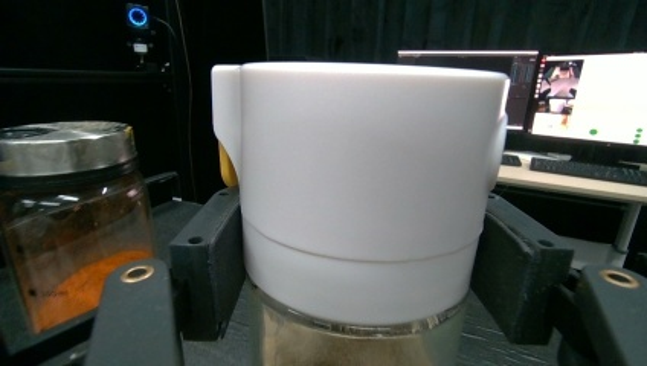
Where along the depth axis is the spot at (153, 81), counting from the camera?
The spot at (153, 81) sits about 122 centimeters away.
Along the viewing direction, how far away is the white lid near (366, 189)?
It's roughly 6 centimeters from the lens.
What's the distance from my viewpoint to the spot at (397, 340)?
I'd estimate 7 centimeters.
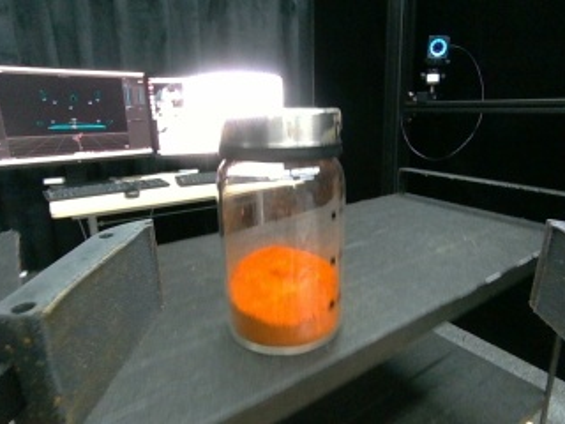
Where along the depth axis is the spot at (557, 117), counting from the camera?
The spot at (557, 117) sits about 100 centimeters away.
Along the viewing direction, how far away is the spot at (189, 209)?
It's roughly 179 centimeters from the lens.
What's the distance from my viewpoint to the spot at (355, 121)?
I'd estimate 153 centimeters.
